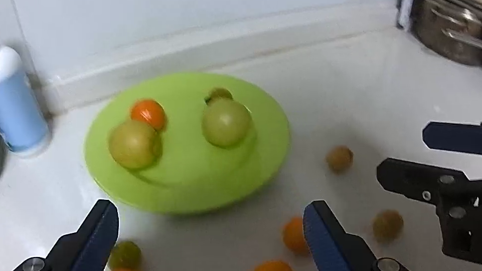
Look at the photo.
Q: Does the green fruit at (226, 119) measure over 2 cm across? Reply YES or NO.
A: YES.
Q: Which way in the image, up or down, should the robot move the green plate at (195, 176) to put it at the green fruit at (226, 119)?
A: Up.
